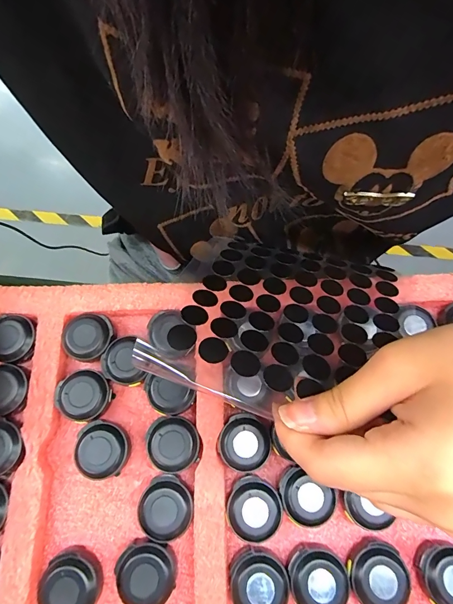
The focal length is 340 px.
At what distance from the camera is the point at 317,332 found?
7.04 inches

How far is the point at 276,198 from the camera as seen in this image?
0.24 meters

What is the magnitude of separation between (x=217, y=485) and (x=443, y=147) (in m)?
0.20

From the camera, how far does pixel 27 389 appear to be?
0.664 feet

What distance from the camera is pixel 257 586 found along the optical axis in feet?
0.55

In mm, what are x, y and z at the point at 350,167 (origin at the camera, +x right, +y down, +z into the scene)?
(61, -66, 170)

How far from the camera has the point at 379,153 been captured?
0.528 feet

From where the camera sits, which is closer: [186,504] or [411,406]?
[411,406]

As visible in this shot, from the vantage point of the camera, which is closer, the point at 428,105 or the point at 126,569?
the point at 428,105

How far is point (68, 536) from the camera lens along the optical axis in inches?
7.29

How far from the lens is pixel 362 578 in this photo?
171mm

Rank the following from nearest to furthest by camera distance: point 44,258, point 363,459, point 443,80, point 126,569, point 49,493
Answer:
1. point 363,459
2. point 443,80
3. point 126,569
4. point 49,493
5. point 44,258

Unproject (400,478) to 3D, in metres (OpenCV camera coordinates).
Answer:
(0.052, 0.053, 0.103)

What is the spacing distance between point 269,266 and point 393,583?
17.4cm

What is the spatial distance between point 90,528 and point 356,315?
0.19 meters

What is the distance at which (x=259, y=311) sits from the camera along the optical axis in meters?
0.18

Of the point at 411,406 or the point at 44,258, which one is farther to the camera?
the point at 44,258

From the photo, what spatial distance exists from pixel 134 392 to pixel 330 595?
14.5cm

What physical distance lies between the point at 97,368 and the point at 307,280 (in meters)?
0.14

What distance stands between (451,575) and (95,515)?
0.610 feet

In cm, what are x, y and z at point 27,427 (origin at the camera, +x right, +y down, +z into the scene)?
(-11.2, 7.1, 19.4)

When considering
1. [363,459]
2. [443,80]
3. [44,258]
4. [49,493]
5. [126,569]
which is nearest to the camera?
[363,459]

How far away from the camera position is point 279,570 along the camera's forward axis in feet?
0.57
